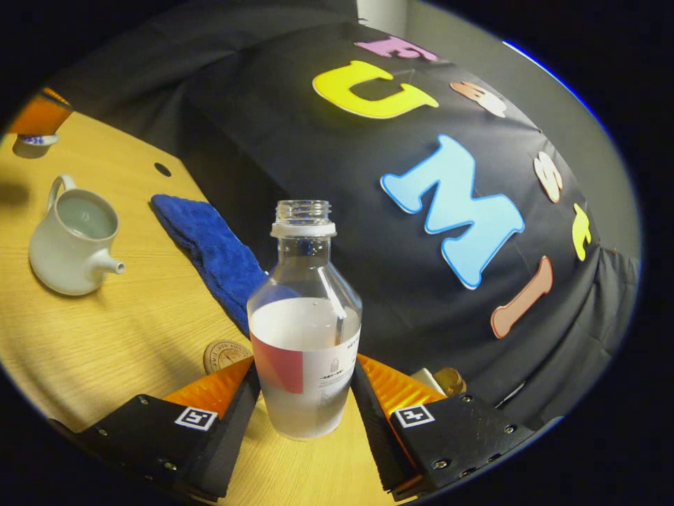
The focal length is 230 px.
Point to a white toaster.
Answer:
[425,378]

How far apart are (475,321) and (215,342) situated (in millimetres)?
550

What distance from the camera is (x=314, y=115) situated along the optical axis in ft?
1.615

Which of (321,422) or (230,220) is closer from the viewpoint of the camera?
(321,422)

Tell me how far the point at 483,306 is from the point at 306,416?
1.737 ft

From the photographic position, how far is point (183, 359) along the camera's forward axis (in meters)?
0.158

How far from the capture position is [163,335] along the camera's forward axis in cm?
15.7

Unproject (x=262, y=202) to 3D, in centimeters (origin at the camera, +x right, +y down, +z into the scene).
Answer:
(-17.0, -13.6, 49.4)

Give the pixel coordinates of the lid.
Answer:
(32, 145)

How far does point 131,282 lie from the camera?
162 millimetres

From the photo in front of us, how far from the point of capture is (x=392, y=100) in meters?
0.493

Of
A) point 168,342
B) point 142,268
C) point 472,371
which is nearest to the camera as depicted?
point 168,342

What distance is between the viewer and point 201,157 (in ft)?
1.639

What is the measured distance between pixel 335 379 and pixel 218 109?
0.795m

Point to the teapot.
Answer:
(74, 242)

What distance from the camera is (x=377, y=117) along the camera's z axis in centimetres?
49.1

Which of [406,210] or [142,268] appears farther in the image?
[406,210]

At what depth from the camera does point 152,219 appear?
0.269 metres

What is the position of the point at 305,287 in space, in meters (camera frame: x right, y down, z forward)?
(-0.013, 0.016, 0.090)

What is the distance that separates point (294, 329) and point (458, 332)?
1.713ft
